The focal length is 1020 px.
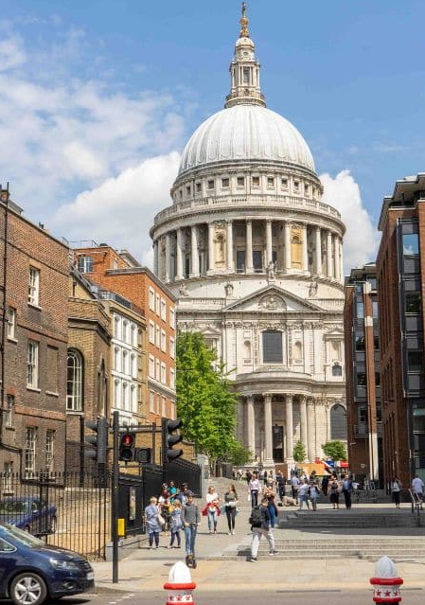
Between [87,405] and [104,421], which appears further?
[87,405]

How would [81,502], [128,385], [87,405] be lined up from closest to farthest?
[81,502] < [87,405] < [128,385]

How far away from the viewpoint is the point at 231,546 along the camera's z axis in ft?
99.5

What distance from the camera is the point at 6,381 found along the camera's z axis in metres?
34.2

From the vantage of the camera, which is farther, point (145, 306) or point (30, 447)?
point (145, 306)

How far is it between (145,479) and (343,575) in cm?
1728

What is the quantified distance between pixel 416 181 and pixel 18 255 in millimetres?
25959

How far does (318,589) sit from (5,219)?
1935cm

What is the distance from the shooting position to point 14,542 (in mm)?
18034

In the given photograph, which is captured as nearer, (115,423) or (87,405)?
(115,423)

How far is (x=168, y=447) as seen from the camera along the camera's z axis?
78.6ft

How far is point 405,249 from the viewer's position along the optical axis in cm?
5117

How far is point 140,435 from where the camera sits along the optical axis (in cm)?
6049

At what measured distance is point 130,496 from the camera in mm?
33572

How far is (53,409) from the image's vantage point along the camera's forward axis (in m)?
38.5

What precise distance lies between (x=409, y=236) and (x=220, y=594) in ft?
113

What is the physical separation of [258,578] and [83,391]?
24095 millimetres

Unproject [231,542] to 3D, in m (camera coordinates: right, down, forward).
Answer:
(0.63, 7.93, 33.51)

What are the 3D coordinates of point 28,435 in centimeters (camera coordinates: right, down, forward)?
(-659, 479, 3645)

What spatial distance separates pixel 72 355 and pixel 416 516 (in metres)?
18.1

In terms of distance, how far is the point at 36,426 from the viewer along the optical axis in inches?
1456

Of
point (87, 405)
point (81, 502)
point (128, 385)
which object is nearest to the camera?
point (81, 502)

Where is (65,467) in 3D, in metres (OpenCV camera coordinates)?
(-5.50, 6.17, 38.00)
